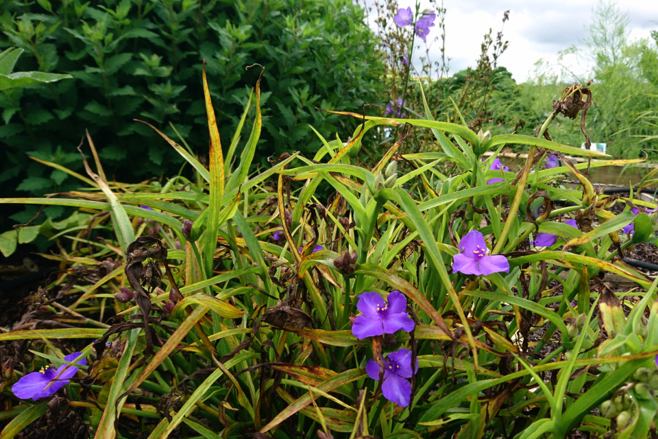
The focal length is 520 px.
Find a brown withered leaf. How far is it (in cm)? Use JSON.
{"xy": [287, 316], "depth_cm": 43.4}
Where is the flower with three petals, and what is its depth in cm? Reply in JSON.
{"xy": [381, 315], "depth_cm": 42.5}
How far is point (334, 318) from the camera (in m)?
0.515
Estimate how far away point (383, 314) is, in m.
0.425
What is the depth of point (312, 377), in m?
0.446
